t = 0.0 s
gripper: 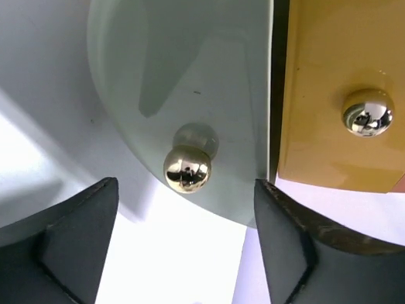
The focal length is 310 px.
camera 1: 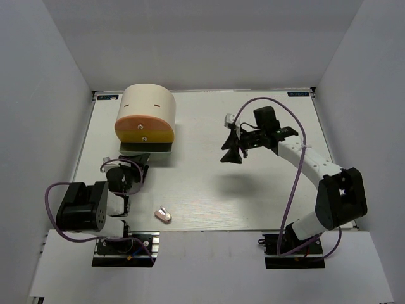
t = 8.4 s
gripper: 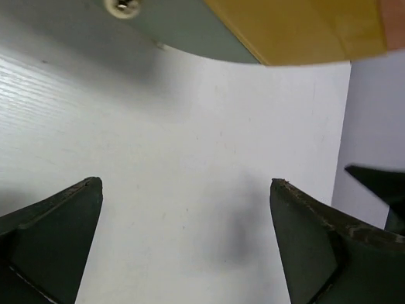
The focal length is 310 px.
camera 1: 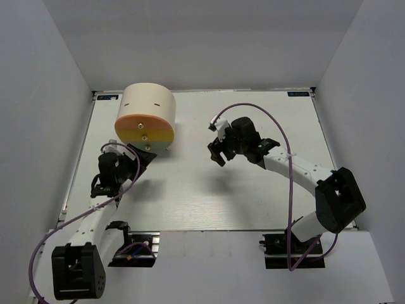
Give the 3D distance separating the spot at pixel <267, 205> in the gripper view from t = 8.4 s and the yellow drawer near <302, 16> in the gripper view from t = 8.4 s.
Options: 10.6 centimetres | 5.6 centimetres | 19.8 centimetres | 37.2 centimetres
37.2 centimetres
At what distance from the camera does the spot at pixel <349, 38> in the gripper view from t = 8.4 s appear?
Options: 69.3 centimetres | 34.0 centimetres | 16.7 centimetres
16.7 centimetres
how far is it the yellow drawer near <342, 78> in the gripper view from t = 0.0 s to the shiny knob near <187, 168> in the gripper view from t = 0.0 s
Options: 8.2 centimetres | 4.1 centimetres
8.2 centimetres
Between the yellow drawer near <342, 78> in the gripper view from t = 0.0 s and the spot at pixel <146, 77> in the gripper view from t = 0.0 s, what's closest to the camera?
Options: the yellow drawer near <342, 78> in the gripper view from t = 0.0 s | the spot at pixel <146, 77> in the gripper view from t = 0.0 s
the spot at pixel <146, 77> in the gripper view from t = 0.0 s
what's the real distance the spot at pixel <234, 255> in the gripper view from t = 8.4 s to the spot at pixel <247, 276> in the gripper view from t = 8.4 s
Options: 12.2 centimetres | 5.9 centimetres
5.9 centimetres
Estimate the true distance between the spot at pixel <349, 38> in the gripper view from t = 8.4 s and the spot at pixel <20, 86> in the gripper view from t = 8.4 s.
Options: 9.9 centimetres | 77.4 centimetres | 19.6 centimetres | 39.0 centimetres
19.6 centimetres
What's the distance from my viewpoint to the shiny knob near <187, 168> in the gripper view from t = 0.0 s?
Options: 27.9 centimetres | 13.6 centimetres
13.6 centimetres
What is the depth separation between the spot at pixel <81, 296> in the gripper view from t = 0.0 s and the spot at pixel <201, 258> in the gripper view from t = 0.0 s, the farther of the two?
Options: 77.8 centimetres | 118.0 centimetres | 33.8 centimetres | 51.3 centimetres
33.8 centimetres
